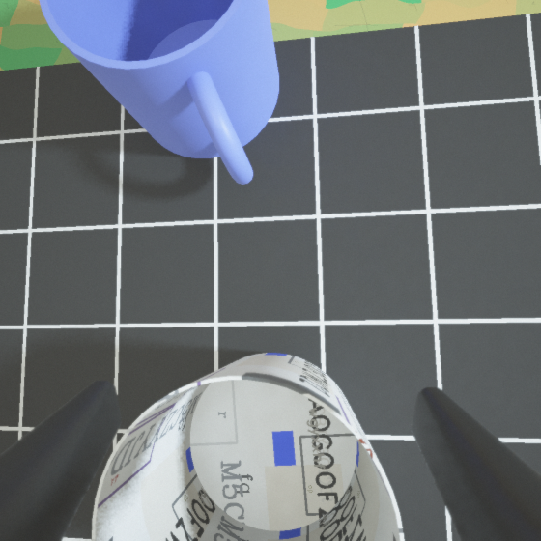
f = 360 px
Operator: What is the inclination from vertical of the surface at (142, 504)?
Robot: 2°
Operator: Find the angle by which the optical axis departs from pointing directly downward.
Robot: 9°
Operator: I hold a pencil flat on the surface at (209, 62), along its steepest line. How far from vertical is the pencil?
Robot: 0°
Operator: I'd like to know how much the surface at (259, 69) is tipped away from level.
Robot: 90°
